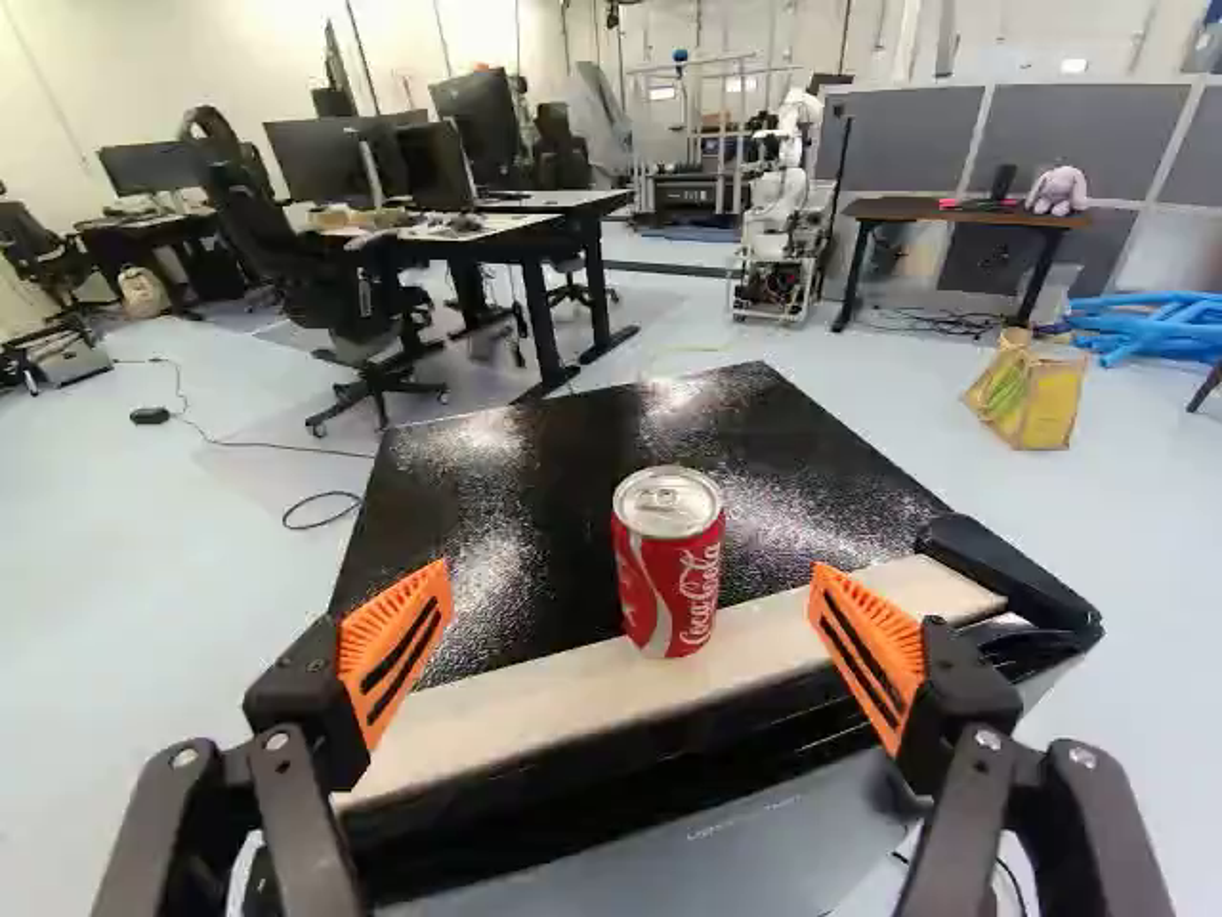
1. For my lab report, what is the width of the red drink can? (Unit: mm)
54 mm.
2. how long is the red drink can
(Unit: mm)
113 mm.
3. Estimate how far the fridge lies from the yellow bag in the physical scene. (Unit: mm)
2030 mm.
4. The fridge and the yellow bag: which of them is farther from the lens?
The yellow bag.
